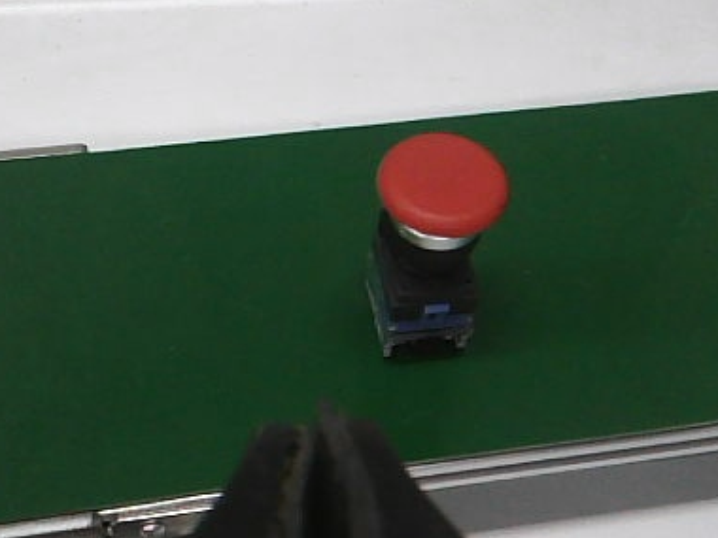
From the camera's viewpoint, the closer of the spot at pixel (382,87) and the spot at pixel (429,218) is the spot at pixel (429,218).
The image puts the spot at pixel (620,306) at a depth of thirty-four centimetres.
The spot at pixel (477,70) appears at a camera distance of fifty-one centimetres.
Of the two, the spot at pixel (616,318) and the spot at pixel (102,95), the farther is the spot at pixel (102,95).
